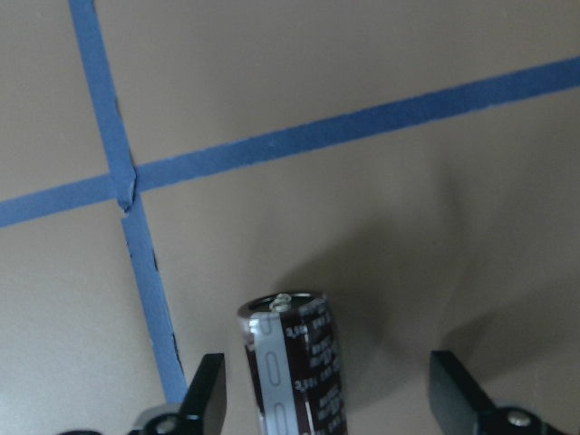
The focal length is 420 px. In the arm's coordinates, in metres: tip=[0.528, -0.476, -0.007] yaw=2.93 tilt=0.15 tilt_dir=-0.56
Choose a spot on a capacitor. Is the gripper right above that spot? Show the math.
Capacitor: pixel (292, 365)
Where the gripper would land: (324, 369)
Offset right in the image ≈ -0.007 m
Offset up in the image ≈ 0.016 m
Image right, in the arm's axes = (cos(yaw), sin(yaw)) = (cos(2.93), sin(2.93)) = (-0.978, 0.210)
Image up, in the arm's axes = (-sin(yaw), cos(yaw)) = (-0.210, -0.978)
Move = offset right × image right + offset up × image up = -0.007 × (-0.978, 0.210) + 0.016 × (-0.210, -0.978) = (0.003, -0.017) m
Goal = tip + move = (0.528, -0.476) + (0.003, -0.017) = (0.531, -0.493) m
Length of the move = √(0.003² + (-0.017)²) = 0.017 m
Lined up (within 0.02 m)? 0.017 < 0.02, so yes
